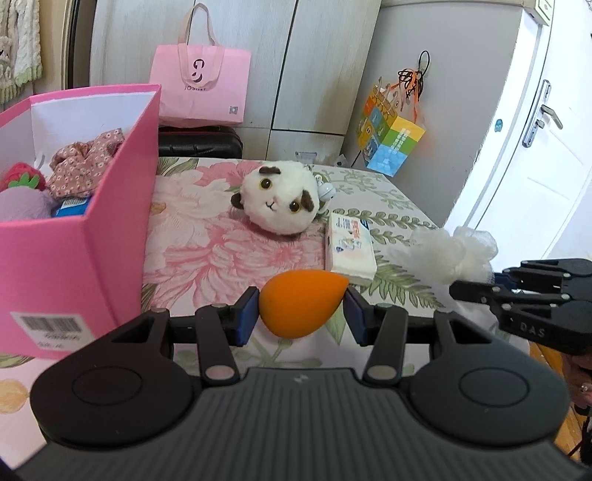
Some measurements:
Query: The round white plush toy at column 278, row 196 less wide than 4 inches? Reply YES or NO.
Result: YES.
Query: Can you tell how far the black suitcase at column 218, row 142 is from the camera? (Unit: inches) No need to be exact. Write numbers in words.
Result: Thirty-one inches.
